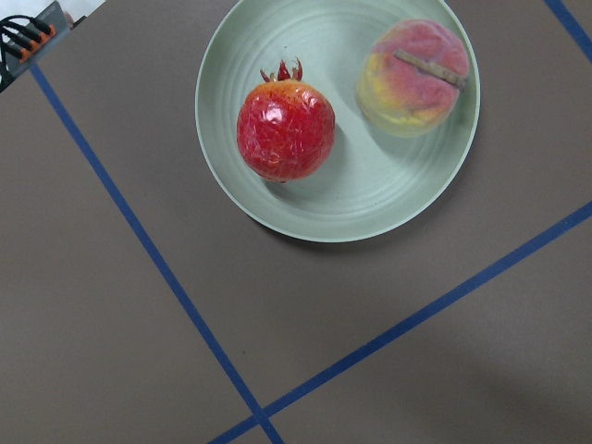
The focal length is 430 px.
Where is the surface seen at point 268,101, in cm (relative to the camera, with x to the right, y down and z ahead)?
(-2.0, -8.6, 30.6)

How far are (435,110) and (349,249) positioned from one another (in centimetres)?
13.7

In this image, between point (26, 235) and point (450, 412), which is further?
point (26, 235)

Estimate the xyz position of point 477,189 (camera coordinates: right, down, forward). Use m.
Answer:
(0.151, -0.026, 0.356)

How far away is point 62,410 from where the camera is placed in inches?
16.70

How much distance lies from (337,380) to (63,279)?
281mm

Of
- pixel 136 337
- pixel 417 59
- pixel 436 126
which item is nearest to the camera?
pixel 417 59

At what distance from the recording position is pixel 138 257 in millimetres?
405

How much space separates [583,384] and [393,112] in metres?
0.275

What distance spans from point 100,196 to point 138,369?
6.70 inches

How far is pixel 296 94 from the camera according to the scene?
1.010 feet

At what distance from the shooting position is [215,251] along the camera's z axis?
0.393 metres

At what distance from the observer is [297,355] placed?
0.385 metres

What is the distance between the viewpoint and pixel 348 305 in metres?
0.377

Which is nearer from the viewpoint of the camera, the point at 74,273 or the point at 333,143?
the point at 333,143

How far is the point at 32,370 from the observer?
0.428 m

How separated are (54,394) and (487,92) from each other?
1.618ft

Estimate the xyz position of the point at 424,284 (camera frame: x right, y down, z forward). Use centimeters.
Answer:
(11.0, 5.5, 36.6)

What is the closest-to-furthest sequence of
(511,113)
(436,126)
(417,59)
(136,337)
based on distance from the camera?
1. (417,59)
2. (436,126)
3. (511,113)
4. (136,337)

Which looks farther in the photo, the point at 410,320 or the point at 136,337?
the point at 136,337

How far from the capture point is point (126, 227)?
40.6cm

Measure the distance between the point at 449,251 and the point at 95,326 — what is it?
1.109ft

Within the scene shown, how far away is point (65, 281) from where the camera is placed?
16.46 inches
